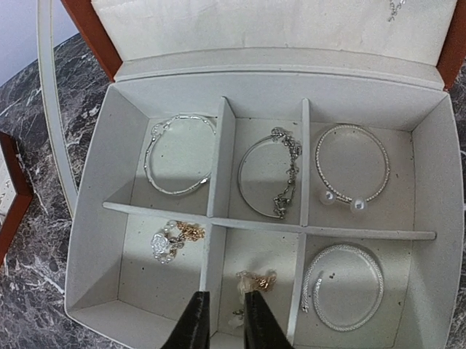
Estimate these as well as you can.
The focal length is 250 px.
Considering only up and down in the image, which one takes the gripper away from the box at <381, 87>?
down

Seen from the wrist camera, is moving the box at <381, 87> toward the mixed jewelry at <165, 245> a move to the right or to the left?
left

With the mixed jewelry as the fixed target, is the box at <381, 87> moved down or up in the image?
down

